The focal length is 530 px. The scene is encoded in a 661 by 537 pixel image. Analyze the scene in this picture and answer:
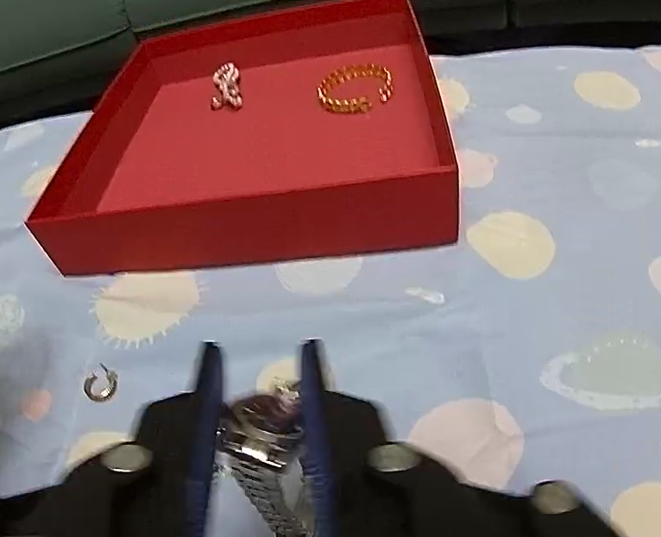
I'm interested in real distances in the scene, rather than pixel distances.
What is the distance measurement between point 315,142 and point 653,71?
0.273m

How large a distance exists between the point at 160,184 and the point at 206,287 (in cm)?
11.3

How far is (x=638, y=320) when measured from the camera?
0.712ft

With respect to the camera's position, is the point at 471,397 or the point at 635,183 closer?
the point at 471,397

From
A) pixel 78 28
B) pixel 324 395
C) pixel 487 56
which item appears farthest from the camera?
pixel 78 28

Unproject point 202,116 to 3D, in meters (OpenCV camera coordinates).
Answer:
(-0.102, -0.121, 0.404)

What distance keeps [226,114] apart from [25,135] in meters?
0.229

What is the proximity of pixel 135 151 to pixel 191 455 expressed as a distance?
355 mm

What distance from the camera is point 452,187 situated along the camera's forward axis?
0.239 meters

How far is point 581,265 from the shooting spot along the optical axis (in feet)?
0.802

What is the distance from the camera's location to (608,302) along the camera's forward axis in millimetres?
227

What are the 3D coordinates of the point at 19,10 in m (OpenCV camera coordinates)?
(-0.675, -0.564, 0.921)

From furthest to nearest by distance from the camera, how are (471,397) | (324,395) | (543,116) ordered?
(543,116) > (471,397) > (324,395)

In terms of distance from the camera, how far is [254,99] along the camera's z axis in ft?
1.336

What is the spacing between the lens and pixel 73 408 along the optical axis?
9.47 inches

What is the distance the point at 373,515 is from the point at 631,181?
0.899 ft

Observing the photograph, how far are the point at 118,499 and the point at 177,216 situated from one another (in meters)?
0.205

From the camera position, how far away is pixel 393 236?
0.265 metres

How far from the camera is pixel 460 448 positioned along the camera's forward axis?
7.83 inches

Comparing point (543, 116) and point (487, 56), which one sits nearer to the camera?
point (543, 116)

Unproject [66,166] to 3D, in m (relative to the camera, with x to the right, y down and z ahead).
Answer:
(-0.171, -0.065, 0.310)

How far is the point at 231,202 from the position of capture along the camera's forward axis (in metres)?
0.251

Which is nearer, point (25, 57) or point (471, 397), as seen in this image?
point (471, 397)
